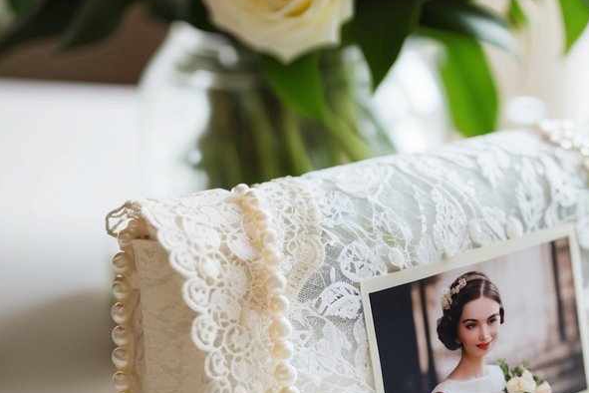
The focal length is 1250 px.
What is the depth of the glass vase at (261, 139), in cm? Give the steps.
Edges: (141, 116), (436, 67)
Actual size ≈ 23.9 cm
Size in pixels = √((436 − 141)² + (116 − 67)²) = 299 px
Depth = focal length × actual size ÷ size in pixels = 1250 × 23.9 ÷ 299 = 99.9 cm
